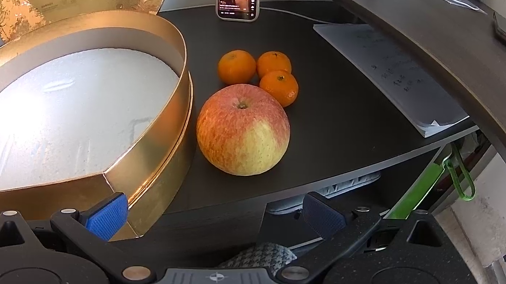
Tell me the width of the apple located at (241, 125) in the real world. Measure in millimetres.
Approx. 78 millimetres
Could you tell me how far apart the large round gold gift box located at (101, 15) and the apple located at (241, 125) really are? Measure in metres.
Approx. 0.306 metres
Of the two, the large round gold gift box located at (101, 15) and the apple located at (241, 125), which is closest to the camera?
The apple
